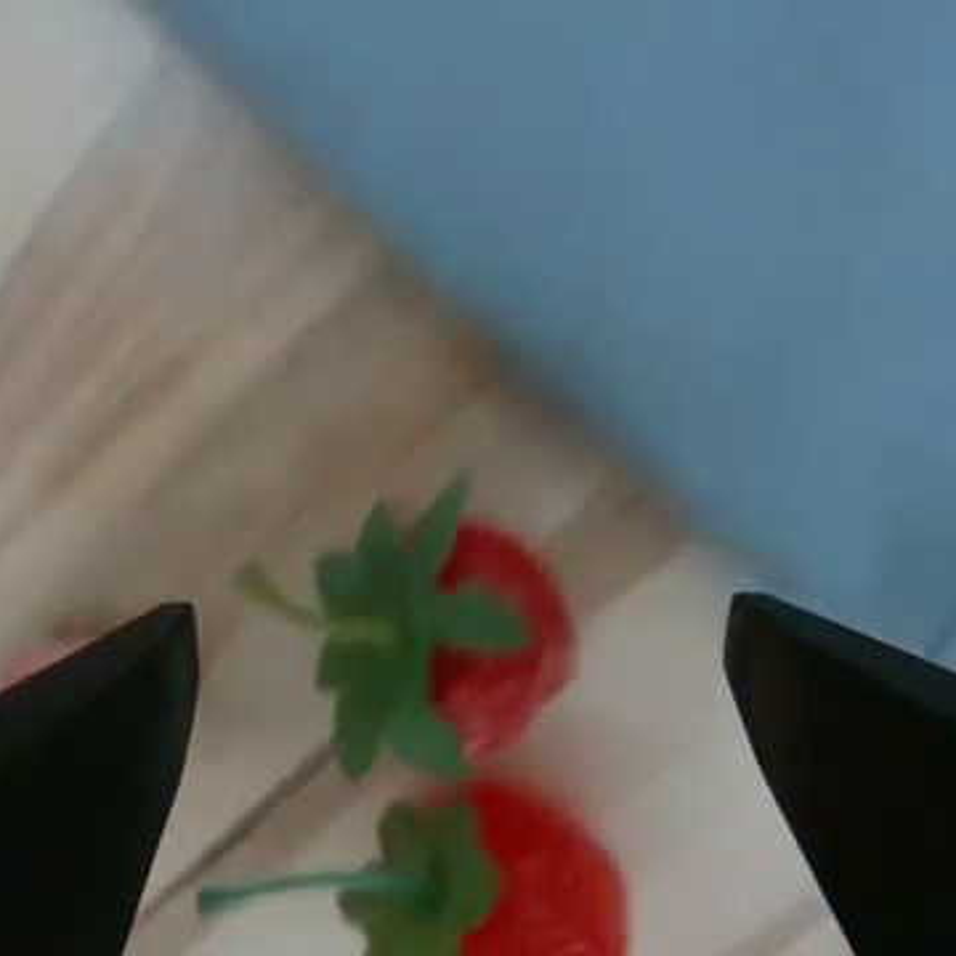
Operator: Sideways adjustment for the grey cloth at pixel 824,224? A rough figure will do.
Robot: 5 cm to the right, roughly.
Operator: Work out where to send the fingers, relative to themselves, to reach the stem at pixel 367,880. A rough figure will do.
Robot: That's 1 cm to the left, 6 cm down and 2 cm forward.
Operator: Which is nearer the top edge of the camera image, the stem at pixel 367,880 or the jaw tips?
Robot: The jaw tips are closer to the top edge than the stem at pixel 367,880.
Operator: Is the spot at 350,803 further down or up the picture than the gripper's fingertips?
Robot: In the picture, the spot at 350,803 appears further down.
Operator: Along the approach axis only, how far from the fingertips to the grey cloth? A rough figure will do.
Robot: About 2 cm.
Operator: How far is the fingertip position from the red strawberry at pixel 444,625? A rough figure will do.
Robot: Something like 2 cm.
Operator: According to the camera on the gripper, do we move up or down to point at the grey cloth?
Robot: Up, in the image.
